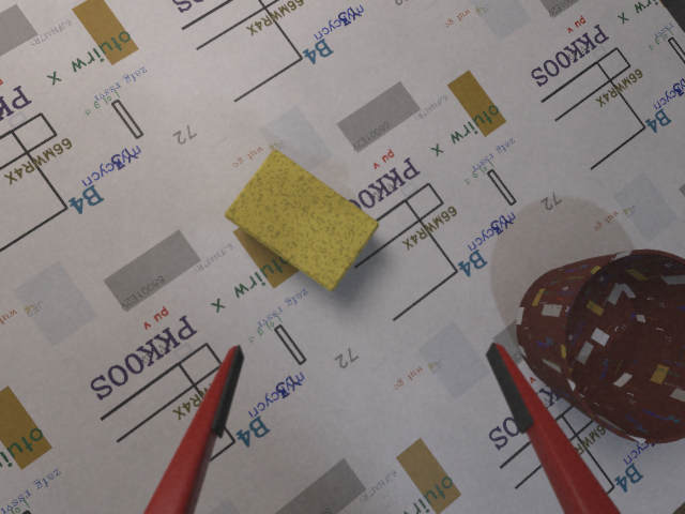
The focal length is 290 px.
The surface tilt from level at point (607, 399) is 79 deg.
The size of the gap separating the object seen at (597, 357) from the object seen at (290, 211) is 0.126m.
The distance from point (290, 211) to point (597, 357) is 0.266m.
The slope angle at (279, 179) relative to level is 0 deg.
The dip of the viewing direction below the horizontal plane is 85 deg.
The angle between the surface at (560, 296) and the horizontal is 84 deg.
